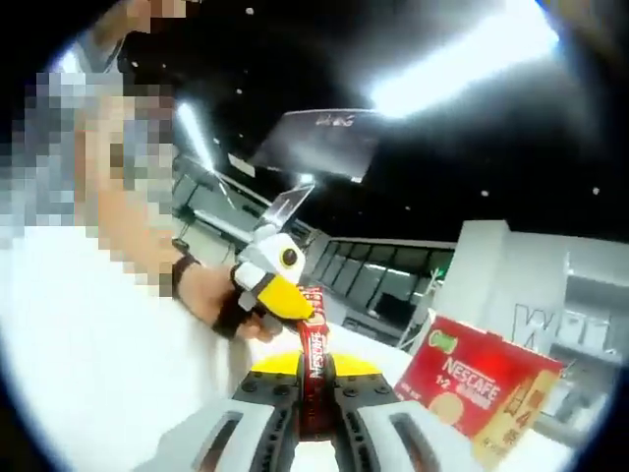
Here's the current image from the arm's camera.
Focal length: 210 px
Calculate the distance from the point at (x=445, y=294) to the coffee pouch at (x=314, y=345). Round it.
Approx. 2.7 m.
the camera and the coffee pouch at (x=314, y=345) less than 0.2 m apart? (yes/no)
Yes.
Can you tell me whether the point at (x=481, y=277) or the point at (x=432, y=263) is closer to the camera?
The point at (x=481, y=277).
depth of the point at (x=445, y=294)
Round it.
Approx. 2.2 m.
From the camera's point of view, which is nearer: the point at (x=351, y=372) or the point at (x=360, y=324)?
The point at (x=351, y=372).
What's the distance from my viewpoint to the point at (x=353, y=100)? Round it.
Approx. 1.7 m.
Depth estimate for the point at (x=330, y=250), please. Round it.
Approx. 6.0 m.
